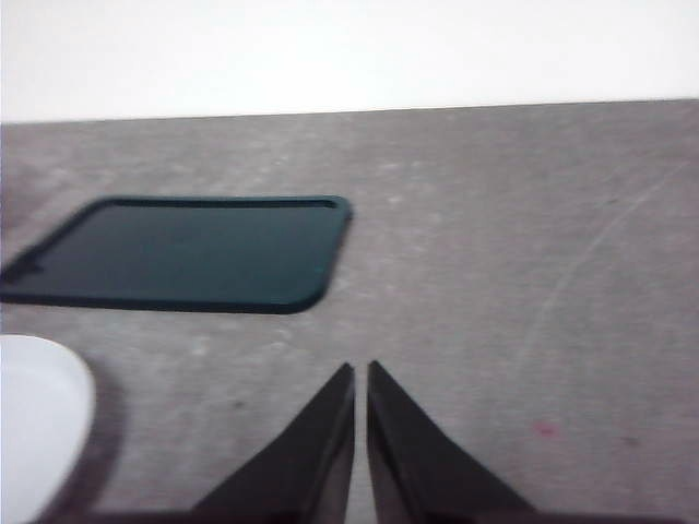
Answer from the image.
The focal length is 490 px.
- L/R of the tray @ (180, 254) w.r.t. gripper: Left.
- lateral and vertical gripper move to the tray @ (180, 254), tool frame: 5.7 inches left, 2.7 inches down.
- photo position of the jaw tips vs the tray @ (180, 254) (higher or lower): Lower.
